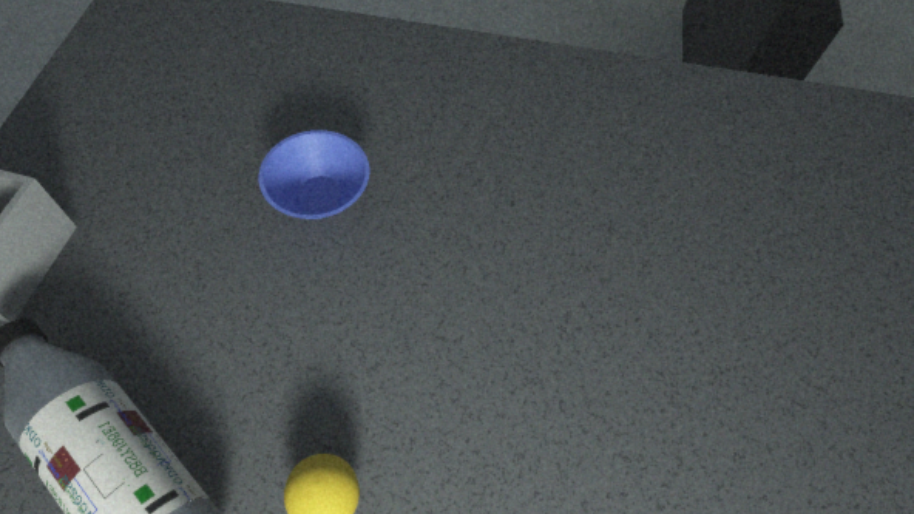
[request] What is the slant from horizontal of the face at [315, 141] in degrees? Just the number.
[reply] 53
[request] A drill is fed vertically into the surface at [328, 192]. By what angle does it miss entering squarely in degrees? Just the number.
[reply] 0
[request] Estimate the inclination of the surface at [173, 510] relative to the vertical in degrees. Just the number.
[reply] 57
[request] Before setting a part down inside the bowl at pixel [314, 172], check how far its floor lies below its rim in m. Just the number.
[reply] 0.027
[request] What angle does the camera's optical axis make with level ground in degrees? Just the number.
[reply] 60
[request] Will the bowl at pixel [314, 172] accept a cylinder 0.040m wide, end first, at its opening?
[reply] yep
